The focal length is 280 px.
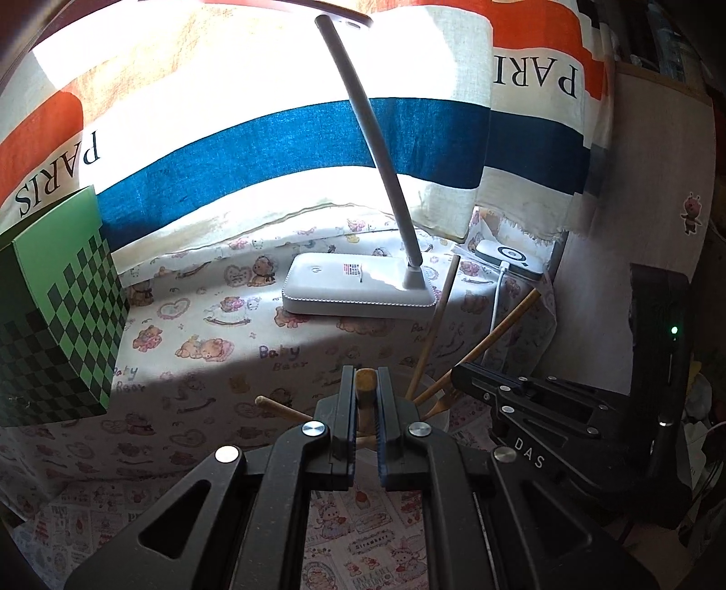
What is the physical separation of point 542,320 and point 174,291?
0.475 meters

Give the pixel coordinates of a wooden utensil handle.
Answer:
(365, 381)

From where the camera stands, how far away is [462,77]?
0.132 meters

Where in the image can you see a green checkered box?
[54, 327]

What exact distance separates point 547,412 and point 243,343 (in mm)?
205

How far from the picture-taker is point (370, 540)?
0.187m

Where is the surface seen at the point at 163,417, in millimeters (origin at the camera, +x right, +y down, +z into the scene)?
(-162, 93, 172)

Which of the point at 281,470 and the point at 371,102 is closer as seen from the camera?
the point at 281,470

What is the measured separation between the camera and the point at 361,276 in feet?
0.800

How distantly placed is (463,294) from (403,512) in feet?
0.758

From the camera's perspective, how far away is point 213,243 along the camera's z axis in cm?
23.6

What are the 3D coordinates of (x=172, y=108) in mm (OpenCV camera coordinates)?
(-164, -169, 155)

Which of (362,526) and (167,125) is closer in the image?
(167,125)

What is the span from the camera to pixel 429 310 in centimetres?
22.8

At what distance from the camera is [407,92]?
15.5 cm

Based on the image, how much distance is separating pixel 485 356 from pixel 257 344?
0.306 m

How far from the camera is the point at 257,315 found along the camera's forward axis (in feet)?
0.736

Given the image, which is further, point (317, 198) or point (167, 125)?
point (317, 198)

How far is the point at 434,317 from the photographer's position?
0.241m
